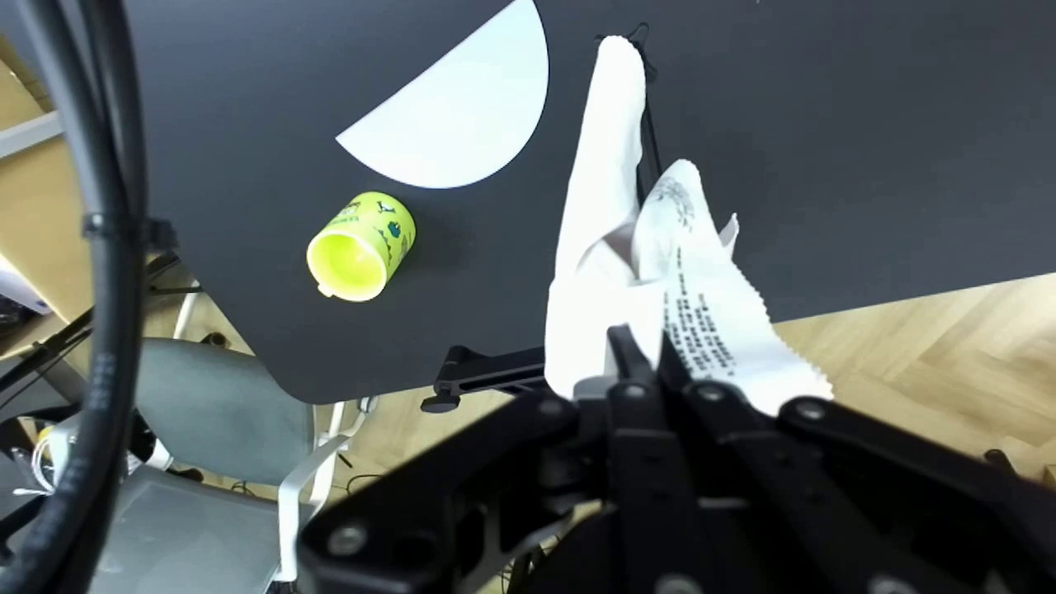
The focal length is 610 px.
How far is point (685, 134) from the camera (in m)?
0.584
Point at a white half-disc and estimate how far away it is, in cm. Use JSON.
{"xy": [463, 108], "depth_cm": 60.8}
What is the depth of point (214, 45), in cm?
62.0
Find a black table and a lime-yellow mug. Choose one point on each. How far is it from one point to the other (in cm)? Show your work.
Black table: at (850, 157), depth ~ 57.0 cm
Lime-yellow mug: at (364, 244), depth ~ 61.7 cm
Offset in the image plane ~ 47.7 cm
Depth offset = 61.7 - 57.0 = 4.7 cm
Distance = sqrt(offset in the image plane**2 + depth offset**2) = sqrt(47.7**2 + 4.7**2) = 47.9 cm
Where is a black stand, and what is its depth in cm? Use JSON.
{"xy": [496, 372], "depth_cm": 55.1}
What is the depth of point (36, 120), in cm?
124.7
